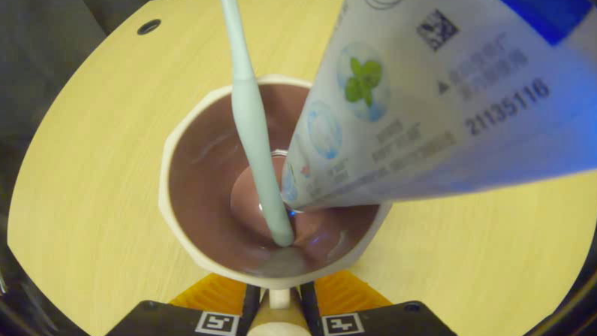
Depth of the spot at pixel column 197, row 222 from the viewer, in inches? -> around 4.3 in
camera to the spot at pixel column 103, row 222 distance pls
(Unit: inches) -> around 7.3 in
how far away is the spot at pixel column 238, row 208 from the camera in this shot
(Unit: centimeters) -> around 15.5 cm
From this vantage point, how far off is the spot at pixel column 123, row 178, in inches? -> around 7.9 in
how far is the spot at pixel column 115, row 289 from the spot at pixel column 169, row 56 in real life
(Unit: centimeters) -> around 33.0 cm
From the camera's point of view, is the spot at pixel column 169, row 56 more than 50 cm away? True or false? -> false
